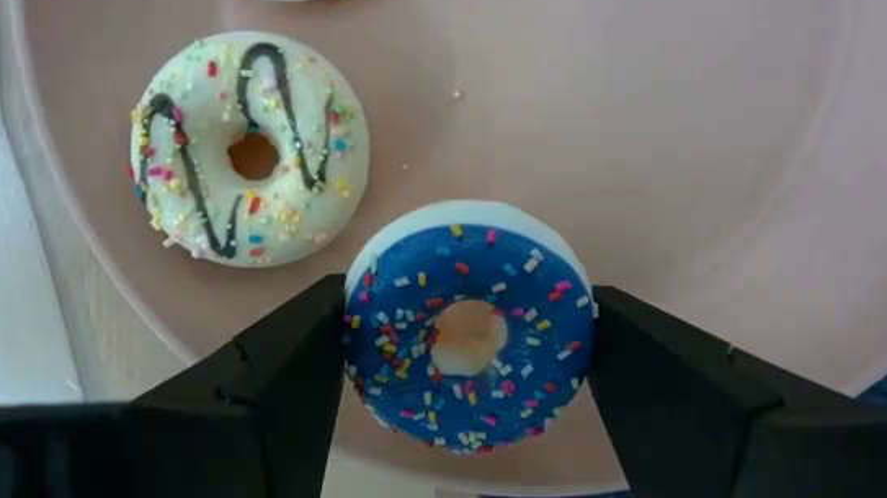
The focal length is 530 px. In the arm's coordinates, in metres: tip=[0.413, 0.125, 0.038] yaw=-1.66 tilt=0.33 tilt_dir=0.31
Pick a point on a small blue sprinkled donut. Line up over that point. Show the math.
Small blue sprinkled donut: at (468, 338)
Where the gripper would land: (469, 301)
Gap right in the picture ≈ 0.001 m
Gap up in the picture ≈ -0.003 m
Picture right, in the arm's axes = (cos(yaw), sin(yaw)) = (cos(-1.66), sin(-1.66)) = (-0.089, -0.996)
Picture up, in the arm's axes = (-sin(yaw), cos(yaw)) = (0.996, -0.089)
Move = gap right × picture right + gap up × picture up = 0.001 × (-0.089, -0.996) + (-0.003) × (0.996, -0.089) = (-0.003, -0.001) m
New position = tip + move = (0.413, 0.125) + (-0.003, -0.001) = (0.410, 0.124) m
Distance to move = √((-0.003)² + (-0.001)²) = 0.003 m
Lined up before the move (within 0.02 m)? 0.003 < 0.02, so yes
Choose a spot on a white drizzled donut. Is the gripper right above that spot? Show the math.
White drizzled donut: at (249, 151)
Where the gripper would land: (469, 301)
Gap right in the picture ≈ -0.045 m
Gap up in the picture ≈ 0.031 m
Picture right, in the arm's axes = (cos(yaw), sin(yaw)) = (cos(-1.66), sin(-1.66)) = (-0.089, -0.996)
Picture up, in the arm's axes = (-sin(yaw), cos(yaw)) = (0.996, -0.089)
Move = gap right × picture right + gap up × picture up = -0.045 × (-0.089, -0.996) + 0.031 × (0.996, -0.089) = (0.035, 0.042) m
New position = tip + move = (0.413, 0.125) + (0.035, 0.042) = (0.448, 0.167) m
Distance to move = √(0.035² + 0.042²) = 0.055 m
Lined up (within 0.02 m)? 0.055 ≥ 0.02, so no
